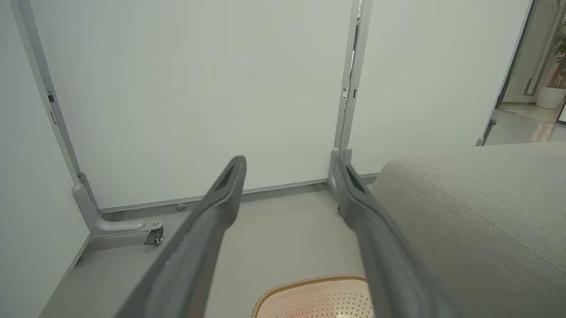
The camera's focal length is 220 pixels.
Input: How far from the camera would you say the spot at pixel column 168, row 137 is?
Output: Approximately 75.4 centimeters.
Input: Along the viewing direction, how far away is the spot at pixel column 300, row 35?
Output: Approximately 75.9 centimeters.
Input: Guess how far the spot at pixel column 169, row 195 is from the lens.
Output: Approximately 83.9 centimeters.
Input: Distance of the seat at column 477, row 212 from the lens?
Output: Approximately 45.0 centimeters.
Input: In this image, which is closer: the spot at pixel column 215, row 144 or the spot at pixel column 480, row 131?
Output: The spot at pixel column 215, row 144.
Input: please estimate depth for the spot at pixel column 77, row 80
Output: Approximately 60.3 centimeters.
